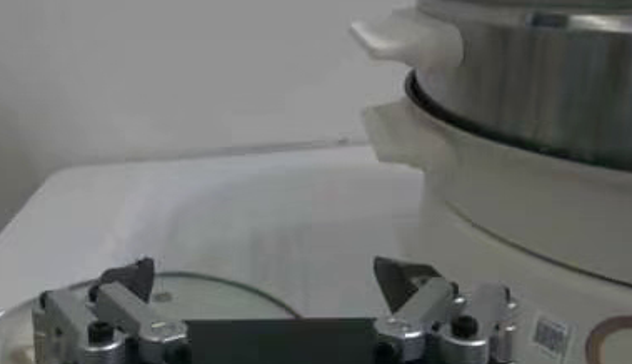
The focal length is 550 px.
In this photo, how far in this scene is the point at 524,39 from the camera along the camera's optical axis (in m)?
0.25

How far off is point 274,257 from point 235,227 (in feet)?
0.21

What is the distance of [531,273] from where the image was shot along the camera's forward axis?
29.1cm

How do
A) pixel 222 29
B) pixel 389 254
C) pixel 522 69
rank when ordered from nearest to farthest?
pixel 522 69, pixel 389 254, pixel 222 29

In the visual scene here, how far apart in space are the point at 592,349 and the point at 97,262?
1.191 feet

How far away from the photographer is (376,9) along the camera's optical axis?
62.8 cm

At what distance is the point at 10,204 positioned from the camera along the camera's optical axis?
2.278 feet

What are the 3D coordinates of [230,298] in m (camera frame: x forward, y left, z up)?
(0.406, 0.064, -0.085)

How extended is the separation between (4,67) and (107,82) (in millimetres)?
129

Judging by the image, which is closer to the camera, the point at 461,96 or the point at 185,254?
the point at 461,96

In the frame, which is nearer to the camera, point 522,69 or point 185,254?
point 522,69

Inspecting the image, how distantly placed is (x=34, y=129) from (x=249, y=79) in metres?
0.28

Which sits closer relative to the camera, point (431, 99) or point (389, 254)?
point (431, 99)

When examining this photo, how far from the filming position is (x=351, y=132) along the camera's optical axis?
68.8 centimetres

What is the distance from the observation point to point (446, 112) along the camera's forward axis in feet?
1.01

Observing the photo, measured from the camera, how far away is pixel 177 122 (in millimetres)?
665

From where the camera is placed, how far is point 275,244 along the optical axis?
48.1cm

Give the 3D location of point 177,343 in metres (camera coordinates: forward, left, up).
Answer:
(0.149, 0.038, -0.044)

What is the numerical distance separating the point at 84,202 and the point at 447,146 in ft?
1.36

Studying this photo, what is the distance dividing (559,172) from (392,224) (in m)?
0.25

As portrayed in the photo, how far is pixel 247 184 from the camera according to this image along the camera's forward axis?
594 millimetres

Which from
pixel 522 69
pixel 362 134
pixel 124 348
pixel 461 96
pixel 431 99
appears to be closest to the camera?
pixel 124 348

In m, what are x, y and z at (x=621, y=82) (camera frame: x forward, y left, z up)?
(0.232, -0.118, 0.039)
